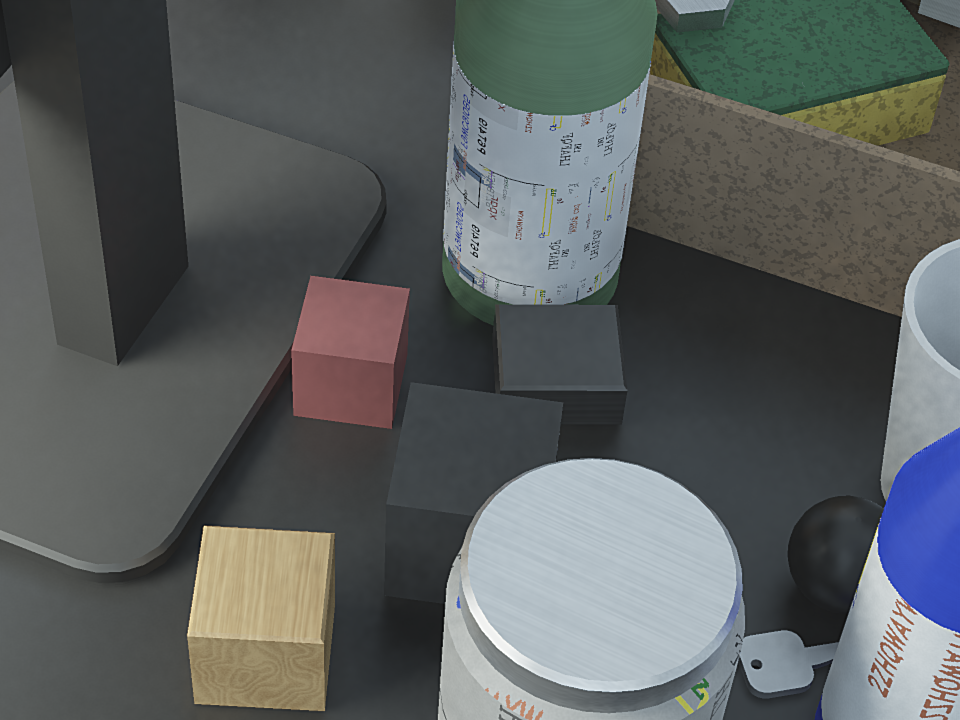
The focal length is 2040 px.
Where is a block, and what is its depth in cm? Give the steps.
Location: (262, 618)
Endpoints: (256, 706), (266, 529)
Apparent size = √((266 - 256)² + (706 - 529)²) = 177 px
Physical size ≈ 5.7 cm
Depth = focal length × physical size / apparent size = 2040 × 5.7 / 177 = 65.7 cm
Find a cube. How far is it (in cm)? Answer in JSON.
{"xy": [455, 476], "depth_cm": 66.2}
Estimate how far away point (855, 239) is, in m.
0.770
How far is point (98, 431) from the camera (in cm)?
72.0
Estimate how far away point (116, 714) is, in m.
0.657
